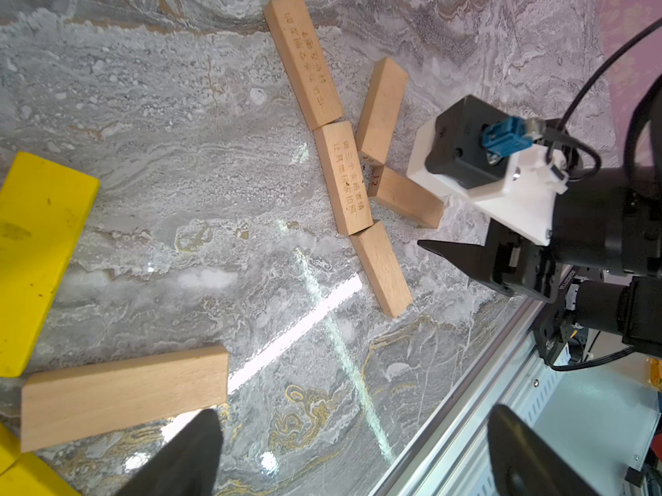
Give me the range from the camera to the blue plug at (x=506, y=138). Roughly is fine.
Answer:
13 centimetres
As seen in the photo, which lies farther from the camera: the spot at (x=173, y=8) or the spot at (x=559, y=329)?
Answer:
the spot at (x=559, y=329)
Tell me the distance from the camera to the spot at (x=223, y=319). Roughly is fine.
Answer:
21 centimetres
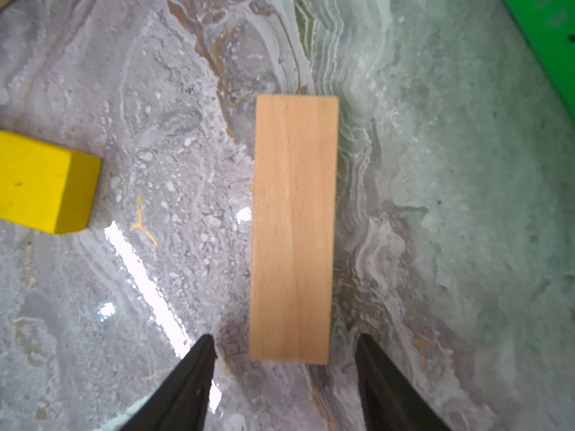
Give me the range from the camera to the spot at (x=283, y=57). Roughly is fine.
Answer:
10 centimetres
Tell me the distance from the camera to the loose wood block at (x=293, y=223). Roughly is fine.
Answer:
9 centimetres
